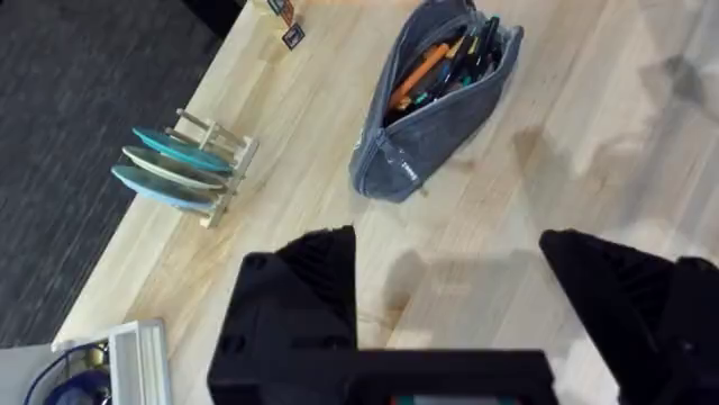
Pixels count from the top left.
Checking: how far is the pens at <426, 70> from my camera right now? Roughly 45.1 centimetres.
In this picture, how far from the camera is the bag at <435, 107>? Its depth is about 38.3 centimetres.
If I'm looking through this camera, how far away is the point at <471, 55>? About 44.3 centimetres from the camera.
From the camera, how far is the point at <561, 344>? I'd say 38.8 centimetres.
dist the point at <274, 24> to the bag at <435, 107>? Looks like 26.8 centimetres.
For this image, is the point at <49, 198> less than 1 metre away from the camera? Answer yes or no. no
